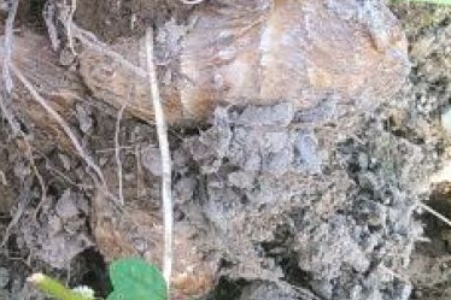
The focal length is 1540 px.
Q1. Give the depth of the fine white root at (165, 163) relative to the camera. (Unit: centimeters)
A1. 51.7 cm

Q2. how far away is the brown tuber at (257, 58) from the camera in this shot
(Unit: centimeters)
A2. 51.5 cm

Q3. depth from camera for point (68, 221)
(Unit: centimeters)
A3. 56.1 cm

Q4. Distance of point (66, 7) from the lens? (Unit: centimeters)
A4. 53.0 cm

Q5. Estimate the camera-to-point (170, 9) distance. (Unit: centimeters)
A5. 52.5 cm

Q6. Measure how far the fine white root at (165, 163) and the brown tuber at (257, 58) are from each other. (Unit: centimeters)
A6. 4.7 cm

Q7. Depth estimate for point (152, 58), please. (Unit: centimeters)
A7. 52.1 cm

